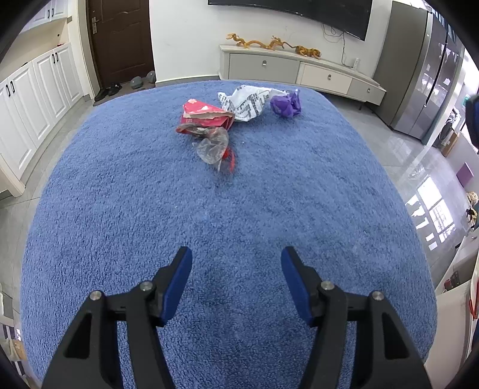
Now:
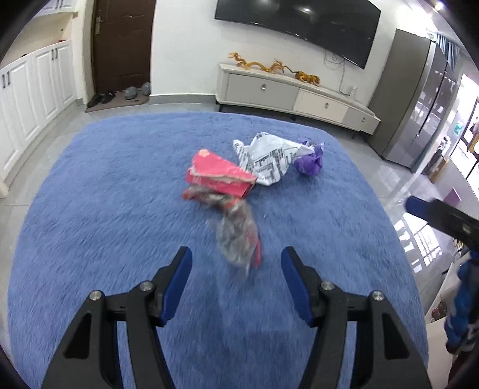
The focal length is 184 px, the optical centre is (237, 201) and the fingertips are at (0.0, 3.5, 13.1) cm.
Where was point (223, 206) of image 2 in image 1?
[207, 133]
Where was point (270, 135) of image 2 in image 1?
[248, 86]
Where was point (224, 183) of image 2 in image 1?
[209, 120]
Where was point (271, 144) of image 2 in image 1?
[249, 92]
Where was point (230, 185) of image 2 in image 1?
[213, 120]
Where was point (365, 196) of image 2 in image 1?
[347, 136]
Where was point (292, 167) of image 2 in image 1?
[270, 110]
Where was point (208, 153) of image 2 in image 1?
[196, 101]
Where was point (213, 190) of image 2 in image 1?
[200, 124]
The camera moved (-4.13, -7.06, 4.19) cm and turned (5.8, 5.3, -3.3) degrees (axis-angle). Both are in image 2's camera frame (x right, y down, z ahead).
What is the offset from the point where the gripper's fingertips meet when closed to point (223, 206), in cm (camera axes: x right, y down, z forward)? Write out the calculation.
Match in image 1: (207, 133)
Lens distortion: too large to triangulate
Depth ≈ 18.1 cm
Right of the camera = (x - centre x) · depth / focal length = (223 - 237) · 18.1 / 184 = -1.4 cm
Down from the camera = (y - centre y) · depth / focal length = (206 - 201) · 18.1 / 184 = 0.5 cm
Offset = (right, down, depth) - fingertips = (-1.4, 0.5, 18.1) - (0.0, 3.5, 13.1) = (-1.4, -3.0, 5.0) cm
Between the fingers? no
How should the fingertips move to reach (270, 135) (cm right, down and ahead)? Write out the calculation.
Match in image 1: (248, 86)
Lens distortion: significant, but it mostly cancels in the depth
With the camera's turn undone = (248, 86) rotated by (-5.8, -5.3, 3.3) degrees = (237, 111)
Disparity in x = 237 - 270 = -33 px
Pixels from centre = 237 - 237 = 0 px
Depth = (focal length · move right - pixels from centre · move ahead) / disparity = (184 · (-4.13) - 0 · 4.19) / (-33) = (-759.92 - 0) / (-33) = -759.92 / (-33) = 23.0 cm
Right of the camera ≈ 4.4 cm
Down from the camera ≈ -8.8 cm
Offset = (right, down, depth) - fingertips = (4.4, -8.8, 23.0) - (0.0, 3.5, 13.1) = (4.4, -12.3, 9.9) cm
Between the fingers? no
